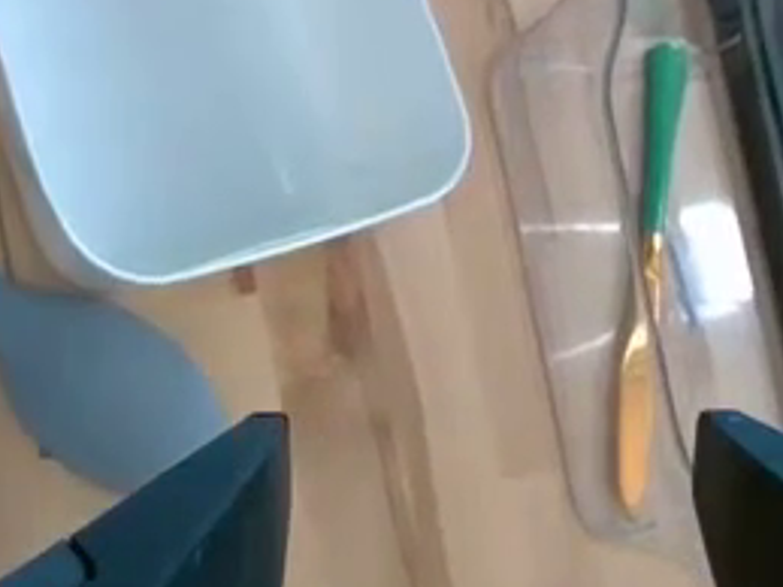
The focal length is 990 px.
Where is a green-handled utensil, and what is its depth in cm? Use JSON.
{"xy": [663, 71], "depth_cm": 48.0}
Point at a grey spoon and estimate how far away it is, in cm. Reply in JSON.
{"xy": [113, 403], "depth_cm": 34.2}
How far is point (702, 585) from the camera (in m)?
0.46
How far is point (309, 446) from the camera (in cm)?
37.5
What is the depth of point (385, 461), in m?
0.39
